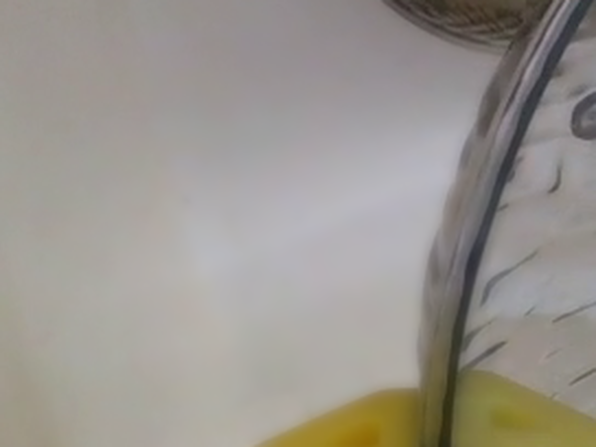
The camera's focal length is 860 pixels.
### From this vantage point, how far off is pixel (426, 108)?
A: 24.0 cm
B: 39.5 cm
A

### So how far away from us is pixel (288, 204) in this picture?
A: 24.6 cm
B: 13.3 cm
A

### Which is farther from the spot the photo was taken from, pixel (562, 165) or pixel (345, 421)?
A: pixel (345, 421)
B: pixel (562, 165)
B

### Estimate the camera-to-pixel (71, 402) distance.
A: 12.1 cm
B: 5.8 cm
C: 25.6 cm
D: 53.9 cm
C

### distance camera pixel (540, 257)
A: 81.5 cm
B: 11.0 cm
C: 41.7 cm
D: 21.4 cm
B

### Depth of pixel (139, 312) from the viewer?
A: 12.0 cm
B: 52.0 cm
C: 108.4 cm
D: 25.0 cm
D

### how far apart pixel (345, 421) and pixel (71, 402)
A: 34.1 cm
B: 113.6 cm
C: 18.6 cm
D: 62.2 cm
C

